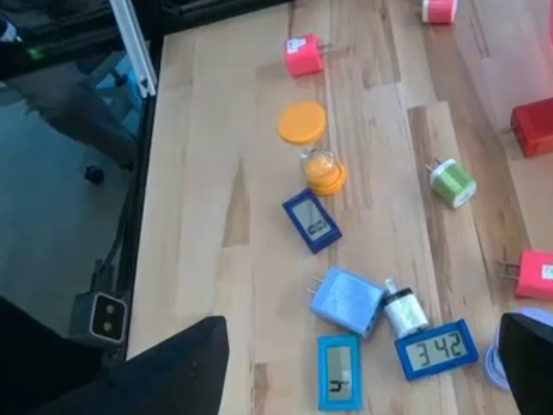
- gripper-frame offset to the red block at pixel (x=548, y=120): Right 7.7in, then up 0.9in, then forward 13.6in
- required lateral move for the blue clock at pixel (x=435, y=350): Right
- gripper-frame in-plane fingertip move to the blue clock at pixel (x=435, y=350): Right 3.1in, then down 6.1in
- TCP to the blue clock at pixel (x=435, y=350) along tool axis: 9.2in
